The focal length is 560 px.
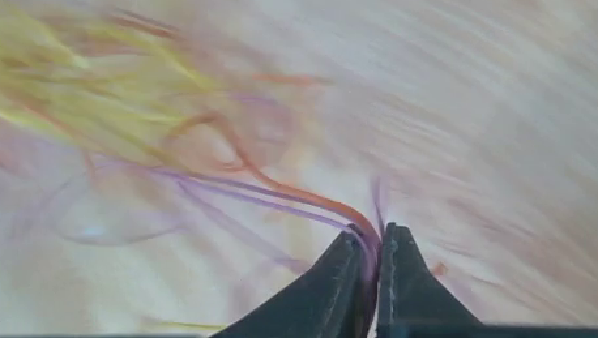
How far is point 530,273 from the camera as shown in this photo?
0.195 metres

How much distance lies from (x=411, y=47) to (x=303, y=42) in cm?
5.8

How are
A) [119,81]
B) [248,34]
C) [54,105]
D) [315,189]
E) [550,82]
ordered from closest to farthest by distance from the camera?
[550,82]
[315,189]
[248,34]
[119,81]
[54,105]

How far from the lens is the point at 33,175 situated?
1.377ft

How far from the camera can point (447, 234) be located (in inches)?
8.52

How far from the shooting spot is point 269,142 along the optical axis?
278 millimetres

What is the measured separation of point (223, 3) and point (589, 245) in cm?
21.3

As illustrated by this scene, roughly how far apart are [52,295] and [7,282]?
0.205 feet

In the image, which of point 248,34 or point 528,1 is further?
point 248,34

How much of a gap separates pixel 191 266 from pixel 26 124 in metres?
0.191

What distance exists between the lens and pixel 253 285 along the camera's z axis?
28.4cm

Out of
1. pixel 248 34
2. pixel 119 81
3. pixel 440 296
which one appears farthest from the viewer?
pixel 119 81

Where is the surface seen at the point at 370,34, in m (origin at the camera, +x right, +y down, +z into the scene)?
(0.031, -0.058, 0.241)

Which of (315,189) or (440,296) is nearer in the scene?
(440,296)

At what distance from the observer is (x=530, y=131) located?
0.639 ft

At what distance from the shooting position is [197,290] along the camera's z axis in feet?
1.020

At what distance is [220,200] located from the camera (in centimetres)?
30.0

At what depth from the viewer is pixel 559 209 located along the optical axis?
188 mm

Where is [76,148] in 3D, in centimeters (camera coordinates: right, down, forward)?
(-13.9, -1.3, 38.5)

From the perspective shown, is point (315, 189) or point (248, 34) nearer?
point (315, 189)

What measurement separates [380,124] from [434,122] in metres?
0.025

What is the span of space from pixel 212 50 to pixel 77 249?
0.555 ft

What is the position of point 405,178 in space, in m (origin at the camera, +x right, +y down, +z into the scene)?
(0.045, 0.004, 0.229)
